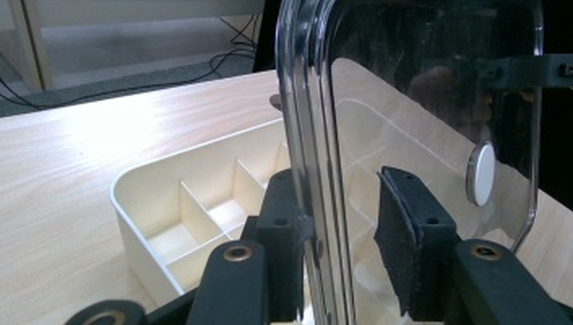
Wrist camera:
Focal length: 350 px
What's the camera's distance to the spot at pixel (77, 244) (inches)? Leave out the unit.
Answer:
11.3
What's the camera's distance to the spot at pixel (65, 90) (inches)? Leave out the unit.
Answer:
56.4
What's the camera's distance to the spot at pixel (224, 52) (inches)? Leave out the unit.
Answer:
81.0
What's the camera's distance to the spot at pixel (559, 257) (inches)? Leave out the unit.
Answer:
16.5
